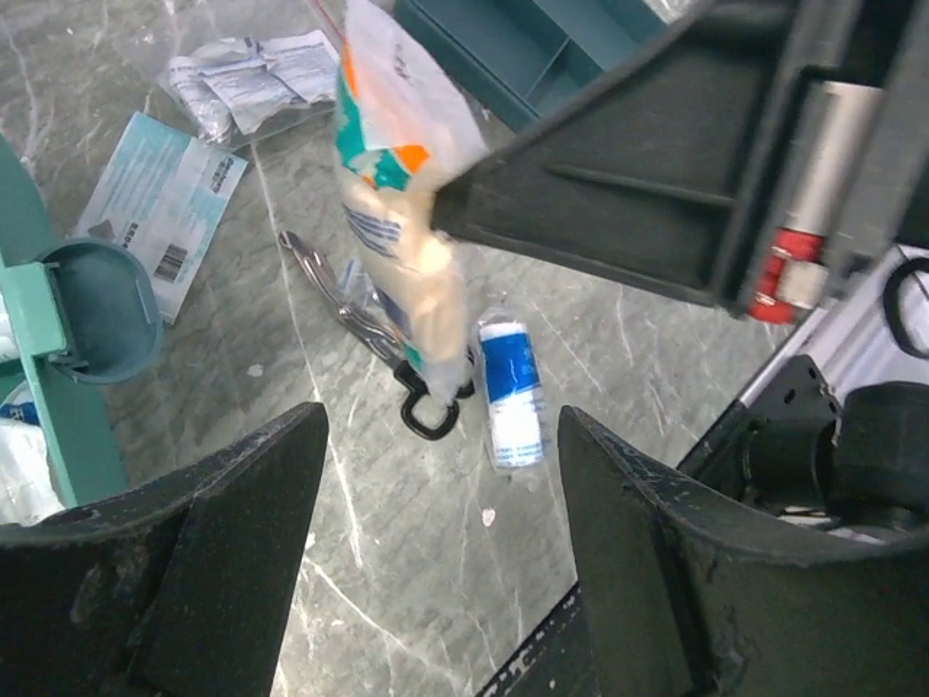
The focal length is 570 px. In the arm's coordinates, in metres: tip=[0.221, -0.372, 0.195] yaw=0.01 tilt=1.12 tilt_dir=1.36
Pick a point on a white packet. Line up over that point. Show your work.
White packet: pixel (408, 134)
Going straight down, the gripper lands at: (333, 448)
Error right in the picture ≈ -0.022 m, after correcting for the viewing angle (in raw pixels, the point is right of the landing spot)
Error up in the picture ≈ 0.071 m
Picture right, in the arm's axes = (cos(yaw), sin(yaw)) = (cos(0.01), sin(0.01)) = (1.000, 0.010)
Picture up, in the arm's axes = (-sin(yaw), cos(yaw)) = (-0.010, 1.000)
Move = error right * picture right + error up * picture up = -0.022 * (1.000, 0.010) + 0.071 * (-0.010, 1.000) = (-0.023, 0.071) m
New position = tip + move = (0.221, -0.372) + (-0.023, 0.071) = (0.198, -0.301) m
Distance to move = sqrt((-0.023)^2 + 0.071^2) = 0.075 m
Lined up already (within 0.02 m)? 0.075 >= 0.02, so no
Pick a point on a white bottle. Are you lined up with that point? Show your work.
White bottle: pixel (508, 362)
Going straight down, the gripper lands at: (333, 448)
Error right in the picture ≈ 0.094 m
Error up in the picture ≈ 0.051 m
Picture right, in the arm's axes = (cos(yaw), sin(yaw)) = (cos(0.01), sin(0.01)) = (1.000, 0.010)
Picture up, in the arm's axes = (-sin(yaw), cos(yaw)) = (-0.010, 1.000)
Move = error right * picture right + error up * picture up = 0.094 * (1.000, 0.010) + 0.051 * (-0.010, 1.000) = (0.093, 0.052) m
New position = tip + move = (0.221, -0.372) + (0.093, 0.052) = (0.314, -0.320) m
Distance to move = sqrt(0.093^2 + 0.052^2) = 0.107 m
Lined up (within 0.02 m)? 0.107 >= 0.02, so no
